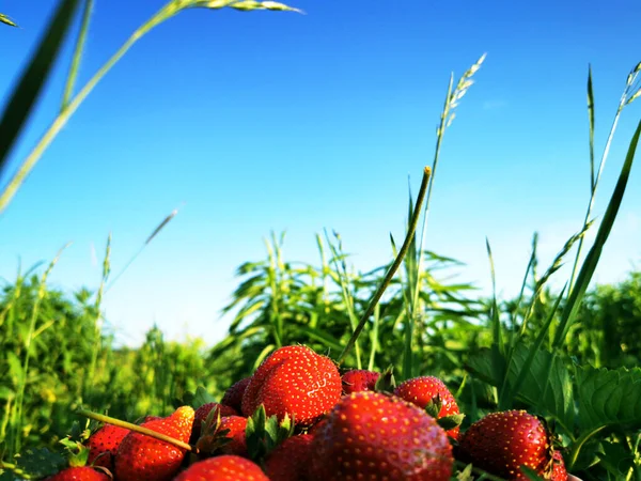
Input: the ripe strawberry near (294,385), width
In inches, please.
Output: Approx. 1.3 inches.
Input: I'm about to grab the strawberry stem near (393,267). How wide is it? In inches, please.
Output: Approx. 0.1 inches.
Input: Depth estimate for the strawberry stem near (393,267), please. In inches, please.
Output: Approx. 12.9 inches.
